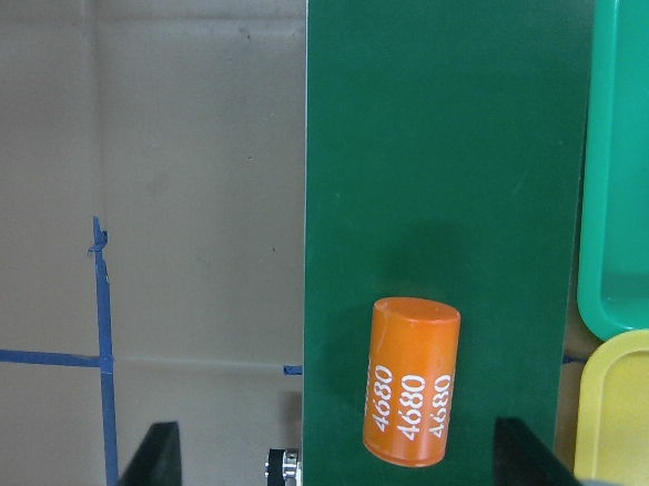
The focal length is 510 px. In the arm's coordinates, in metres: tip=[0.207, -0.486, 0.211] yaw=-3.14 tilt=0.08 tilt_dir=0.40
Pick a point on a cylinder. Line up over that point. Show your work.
Cylinder: at (416, 330)
Where the gripper would land: (336, 317)
Error right in the image ~ 0.041 m
Error up in the image ~ 0.004 m
Image right, in the arm's axes = (cos(yaw), sin(yaw)) = (cos(-3.14), sin(-3.14)) = (-1.000, -0.002)
Image up, in the arm's axes = (-sin(yaw), cos(yaw)) = (0.002, -1.000)
Move = error right * image right + error up * image up = 0.041 * (-1.000, -0.002) + 0.004 * (0.002, -1.000) = (-0.041, -0.004) m
New position = tip + move = (0.207, -0.486) + (-0.041, -0.004) = (0.166, -0.490) m
Distance to move = sqrt((-0.041)**2 + (-0.004)**2) = 0.041 m
Lined up to begin with (within 0.02 m)? 0.041 >= 0.02, so no
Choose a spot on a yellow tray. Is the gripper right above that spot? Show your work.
Yellow tray: at (612, 415)
Where the gripper would land: (336, 317)
Error right in the image ~ 0.197 m
Error up in the image ~ -0.090 m
Image right, in the arm's axes = (cos(yaw), sin(yaw)) = (cos(-3.14), sin(-3.14)) = (-1.000, -0.002)
Image up, in the arm's axes = (-sin(yaw), cos(yaw)) = (0.002, -1.000)
Move = error right * image right + error up * image up = 0.197 * (-1.000, -0.002) + (-0.090) * (0.002, -1.000) = (-0.197, 0.090) m
New position = tip + move = (0.207, -0.486) + (-0.197, 0.090) = (0.010, -0.396) m
Distance to move = sqrt((-0.197)**2 + 0.090**2) = 0.217 m
Lined up (within 0.02 m)? 0.217 >= 0.02, so no
